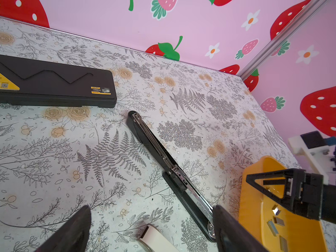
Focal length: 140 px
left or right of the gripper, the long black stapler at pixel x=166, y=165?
right

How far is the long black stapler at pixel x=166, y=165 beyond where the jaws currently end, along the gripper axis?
15.7 cm

